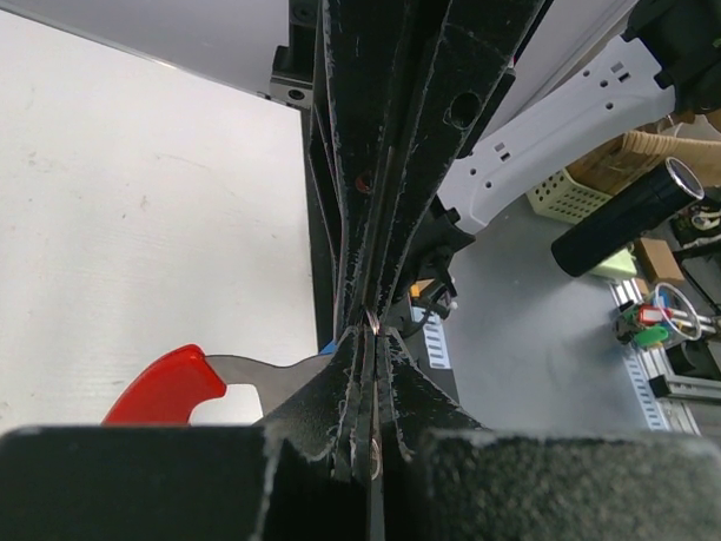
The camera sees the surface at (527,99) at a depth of 77.0 cm.
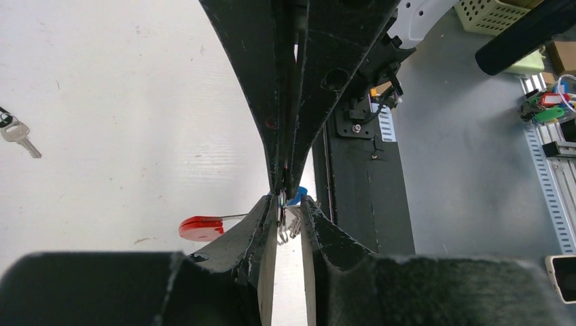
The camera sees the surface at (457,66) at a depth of 62.9 cm.
